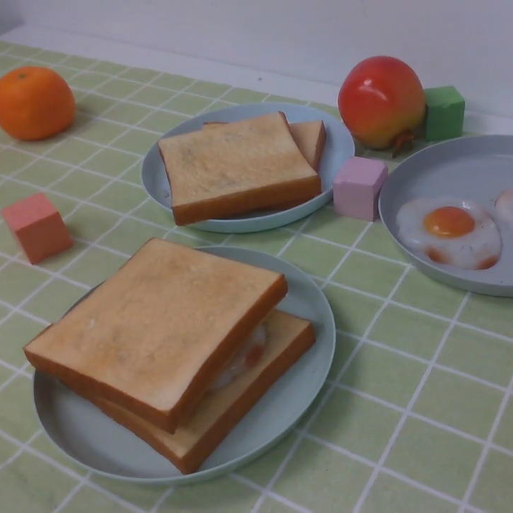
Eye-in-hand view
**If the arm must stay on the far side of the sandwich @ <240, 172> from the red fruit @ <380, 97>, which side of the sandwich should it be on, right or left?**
left

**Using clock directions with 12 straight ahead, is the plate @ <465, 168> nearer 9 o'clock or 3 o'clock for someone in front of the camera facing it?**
9 o'clock

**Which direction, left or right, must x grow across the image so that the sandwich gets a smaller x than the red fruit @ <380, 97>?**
right

